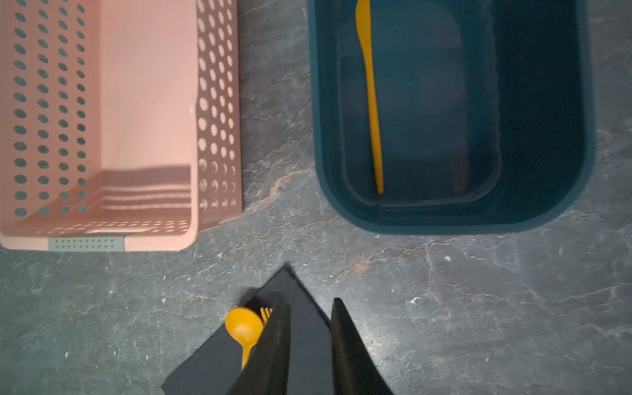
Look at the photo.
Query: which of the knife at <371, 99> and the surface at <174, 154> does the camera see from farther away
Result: That's the surface at <174, 154>.
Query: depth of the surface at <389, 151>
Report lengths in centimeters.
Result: The depth is 21 centimeters.
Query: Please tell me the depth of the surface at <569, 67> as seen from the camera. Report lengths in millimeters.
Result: It's about 135 millimeters away.
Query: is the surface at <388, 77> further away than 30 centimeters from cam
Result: no
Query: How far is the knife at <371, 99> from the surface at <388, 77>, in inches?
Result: I'd say 1 inch.
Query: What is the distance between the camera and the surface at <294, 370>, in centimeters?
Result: I'd estimate 22 centimeters.
